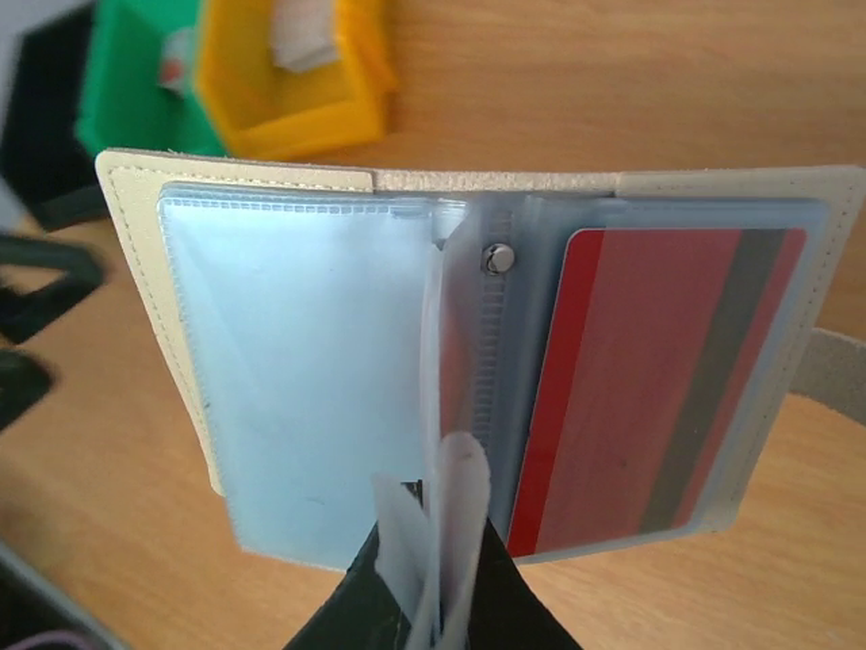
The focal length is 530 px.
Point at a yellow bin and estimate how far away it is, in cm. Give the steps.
Position in the image: (284, 129)
Edge pixels: (195, 79), (394, 79)
Size in the image = 394 - 195 = 199 px
Physical size ≈ 13.6 cm
Distance from the camera = focal length × physical size / size in the image = 530 × 13.6 / 199 = 36.2 cm
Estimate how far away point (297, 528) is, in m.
0.135
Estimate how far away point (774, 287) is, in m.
0.114
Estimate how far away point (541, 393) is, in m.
0.116
